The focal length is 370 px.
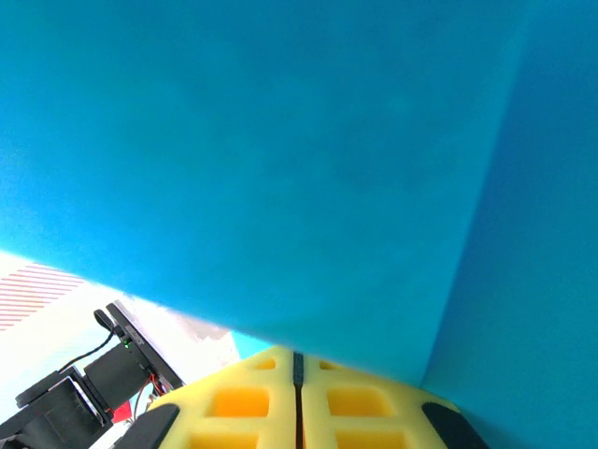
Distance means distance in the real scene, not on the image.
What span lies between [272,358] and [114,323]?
468mm

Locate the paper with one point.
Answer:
[280,140]

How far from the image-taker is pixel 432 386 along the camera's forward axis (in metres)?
0.068

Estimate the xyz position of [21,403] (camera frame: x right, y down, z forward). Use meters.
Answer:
(-0.282, 0.183, 0.375)

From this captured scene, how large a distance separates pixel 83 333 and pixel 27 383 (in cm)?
11.7

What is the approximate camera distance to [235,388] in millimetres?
70

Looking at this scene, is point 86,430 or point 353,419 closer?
point 353,419

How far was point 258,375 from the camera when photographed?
0.239 feet

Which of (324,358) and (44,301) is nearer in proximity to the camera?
(324,358)

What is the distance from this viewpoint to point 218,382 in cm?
7.1

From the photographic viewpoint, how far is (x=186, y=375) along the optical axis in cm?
37.3

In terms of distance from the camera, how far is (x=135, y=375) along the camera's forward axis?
1.409ft

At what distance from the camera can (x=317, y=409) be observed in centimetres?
6.1

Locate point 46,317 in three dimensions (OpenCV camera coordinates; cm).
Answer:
(-44.8, 16.5, 65.6)

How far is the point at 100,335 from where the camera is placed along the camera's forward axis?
73.5 centimetres

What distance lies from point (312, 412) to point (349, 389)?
0.039 feet

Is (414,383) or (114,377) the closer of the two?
(414,383)

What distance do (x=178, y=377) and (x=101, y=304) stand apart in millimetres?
410
